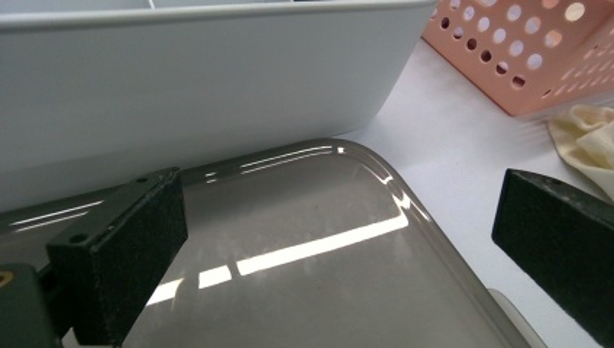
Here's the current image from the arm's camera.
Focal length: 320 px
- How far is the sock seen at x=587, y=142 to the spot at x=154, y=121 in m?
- 0.270 metres.
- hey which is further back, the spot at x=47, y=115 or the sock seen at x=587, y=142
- The sock seen at x=587, y=142.
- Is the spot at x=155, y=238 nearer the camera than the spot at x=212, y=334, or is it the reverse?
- The spot at x=155, y=238.
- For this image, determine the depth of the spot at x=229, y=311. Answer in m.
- 0.116 metres.
